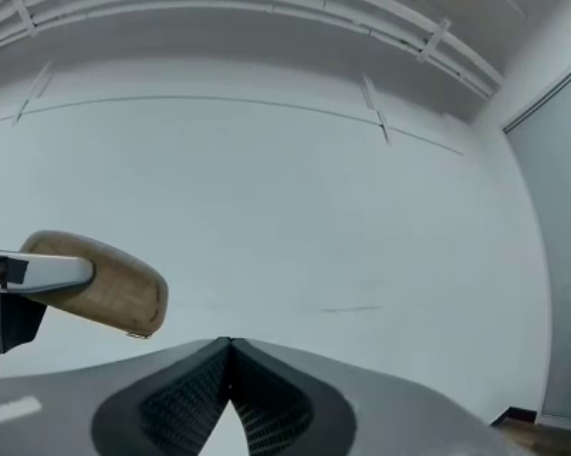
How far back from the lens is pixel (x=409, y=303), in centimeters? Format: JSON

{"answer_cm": 96.1}

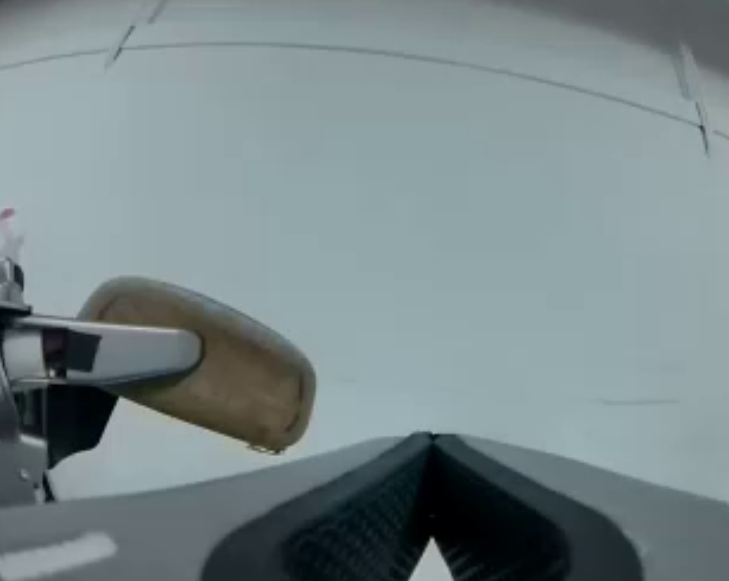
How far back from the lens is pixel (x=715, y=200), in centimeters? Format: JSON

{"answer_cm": 87.6}

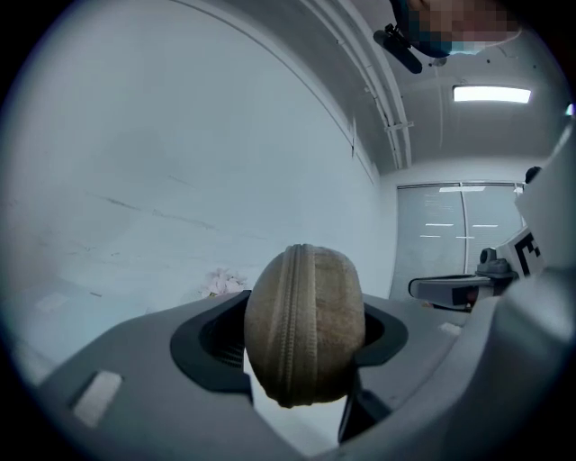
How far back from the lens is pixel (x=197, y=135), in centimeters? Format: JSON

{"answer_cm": 32.1}

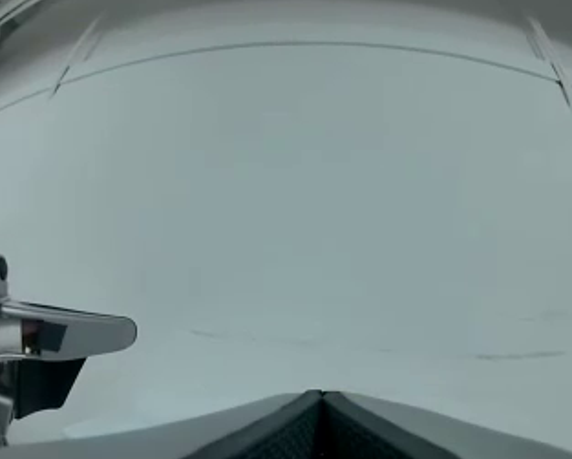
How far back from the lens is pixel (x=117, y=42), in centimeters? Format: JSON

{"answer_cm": 127.1}

